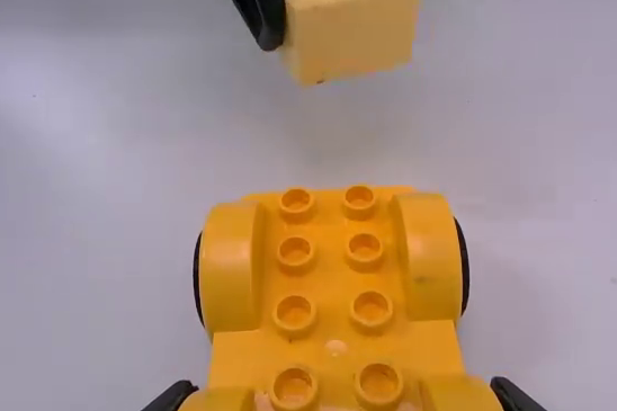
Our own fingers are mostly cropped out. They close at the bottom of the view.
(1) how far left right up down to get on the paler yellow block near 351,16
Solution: right: 0 inches, up: 3 inches
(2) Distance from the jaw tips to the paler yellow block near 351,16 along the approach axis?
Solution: 2 inches
